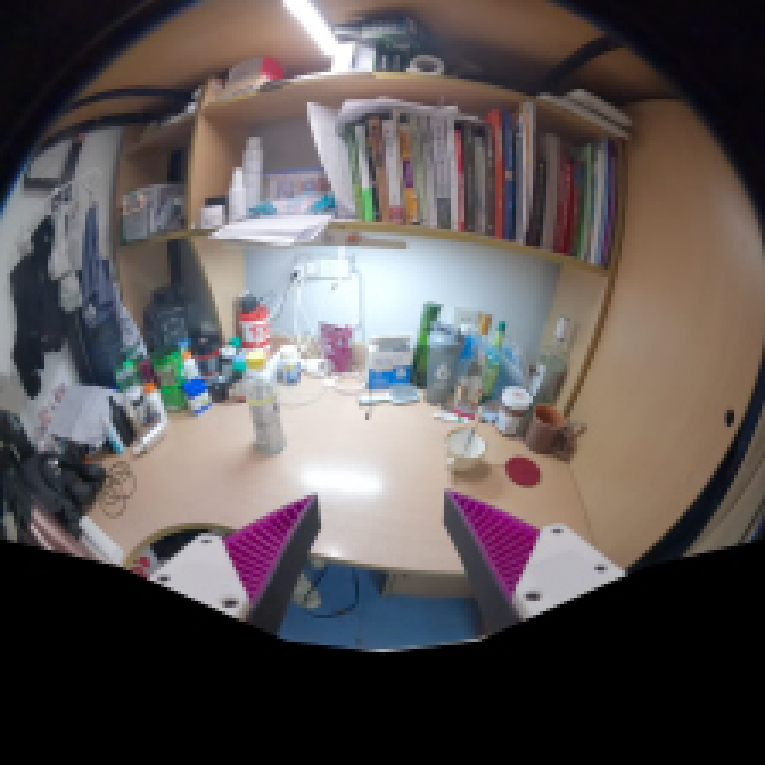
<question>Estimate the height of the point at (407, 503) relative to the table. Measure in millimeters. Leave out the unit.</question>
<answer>0</answer>
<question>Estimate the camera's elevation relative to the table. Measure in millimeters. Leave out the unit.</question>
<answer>500</answer>
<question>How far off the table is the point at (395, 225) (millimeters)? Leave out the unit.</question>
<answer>476</answer>
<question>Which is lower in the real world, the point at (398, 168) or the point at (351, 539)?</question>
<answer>point at (351, 539)</answer>
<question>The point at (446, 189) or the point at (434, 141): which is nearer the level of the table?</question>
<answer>point at (446, 189)</answer>
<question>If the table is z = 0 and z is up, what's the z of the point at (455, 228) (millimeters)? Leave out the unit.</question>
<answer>486</answer>
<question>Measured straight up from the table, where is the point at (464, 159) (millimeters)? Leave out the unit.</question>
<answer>647</answer>
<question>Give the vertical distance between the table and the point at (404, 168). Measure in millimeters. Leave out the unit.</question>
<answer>606</answer>
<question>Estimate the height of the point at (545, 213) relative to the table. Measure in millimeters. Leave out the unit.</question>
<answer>567</answer>
